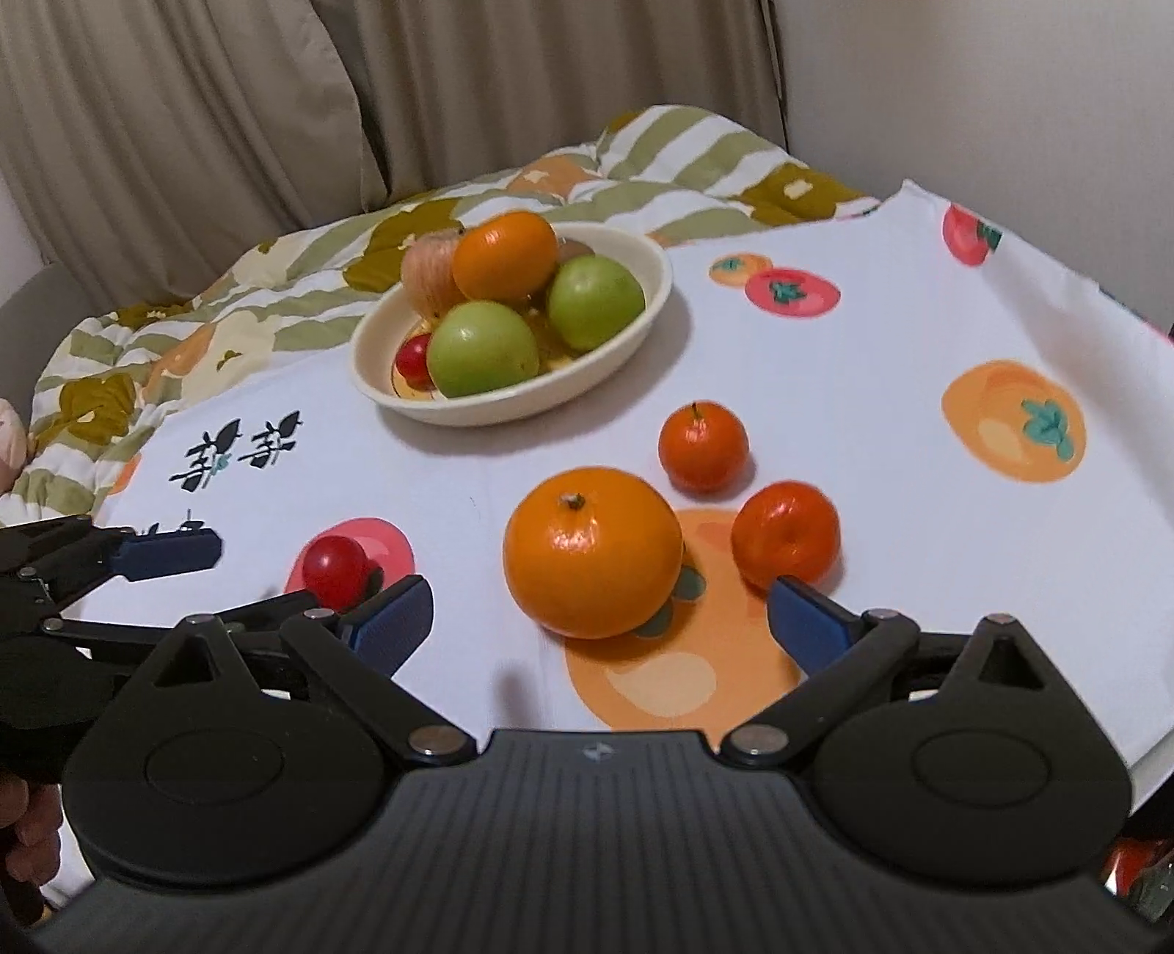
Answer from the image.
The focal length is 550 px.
Give the depth of the white cloth near [881, 353] relative to the camera. Answer in centimetres. Reply in plain English.
Answer: It's about 26.8 centimeters away.
Give the depth of the large orange near [593, 551] relative to the camera. Answer in centimetres. Reply in plain English.
Answer: It's about 16.8 centimeters away.
How far are the white cloth near [881, 353] and the large orange near [593, 551] from each other in centimetres? Reply in plain English.
Answer: Somewhere around 20.6 centimeters.
To pick up the large orange near [593, 551], how wide is it across in centimetres? Reply in plain English.
Answer: Looks like 6.1 centimeters.
